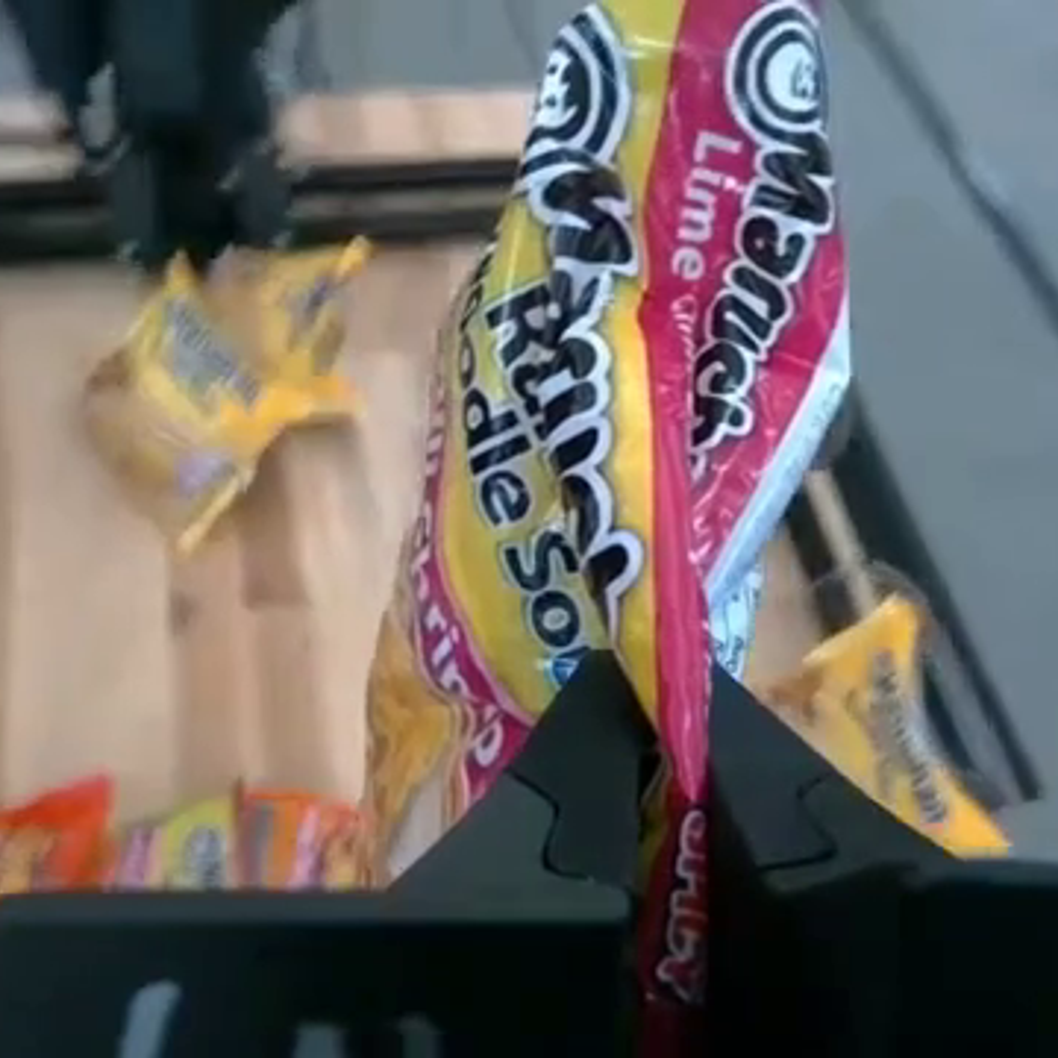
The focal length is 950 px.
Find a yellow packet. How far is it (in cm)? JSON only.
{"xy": [850, 700], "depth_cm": 51.1}
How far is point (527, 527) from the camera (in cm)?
11.0
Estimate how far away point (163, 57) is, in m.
0.581
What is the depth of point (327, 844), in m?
0.475
